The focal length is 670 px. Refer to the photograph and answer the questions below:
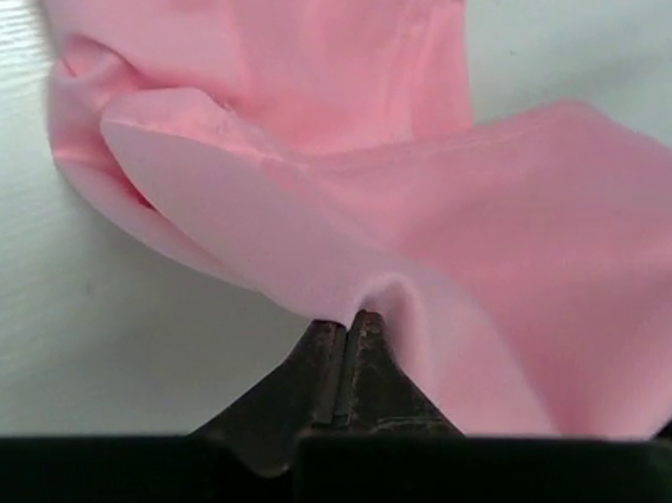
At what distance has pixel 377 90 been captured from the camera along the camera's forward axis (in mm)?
333

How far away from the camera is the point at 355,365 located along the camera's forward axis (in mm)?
107

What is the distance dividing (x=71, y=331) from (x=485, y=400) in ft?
0.641

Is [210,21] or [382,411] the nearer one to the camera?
[382,411]

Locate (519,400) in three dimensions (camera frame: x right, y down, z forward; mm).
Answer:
(55, 45, 197)

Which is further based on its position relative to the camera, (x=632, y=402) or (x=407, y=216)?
(x=407, y=216)

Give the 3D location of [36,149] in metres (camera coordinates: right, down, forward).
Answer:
(-0.124, -0.042, 0.281)

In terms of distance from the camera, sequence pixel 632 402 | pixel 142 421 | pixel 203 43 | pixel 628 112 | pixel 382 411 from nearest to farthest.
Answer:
1. pixel 382 411
2. pixel 632 402
3. pixel 203 43
4. pixel 142 421
5. pixel 628 112

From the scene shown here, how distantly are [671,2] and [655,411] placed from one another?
1.165ft

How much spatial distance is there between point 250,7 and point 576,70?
0.725 ft

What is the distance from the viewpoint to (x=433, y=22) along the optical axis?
34.6 centimetres

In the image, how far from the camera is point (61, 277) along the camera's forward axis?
29.3 centimetres

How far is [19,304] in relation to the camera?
28.8cm

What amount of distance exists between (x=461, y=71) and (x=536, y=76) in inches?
2.62

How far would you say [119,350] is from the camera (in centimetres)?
31.0

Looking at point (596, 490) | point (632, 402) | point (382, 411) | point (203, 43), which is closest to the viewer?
point (596, 490)

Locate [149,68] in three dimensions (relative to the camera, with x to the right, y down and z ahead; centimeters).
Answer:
(-7.8, -7.6, 28.1)

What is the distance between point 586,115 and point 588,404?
0.168 m

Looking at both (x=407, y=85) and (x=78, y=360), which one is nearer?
(x=78, y=360)

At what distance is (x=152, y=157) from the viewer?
10.66 inches

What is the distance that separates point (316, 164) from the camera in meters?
0.299

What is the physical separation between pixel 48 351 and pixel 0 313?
0.026 m

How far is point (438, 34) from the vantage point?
1.145 ft
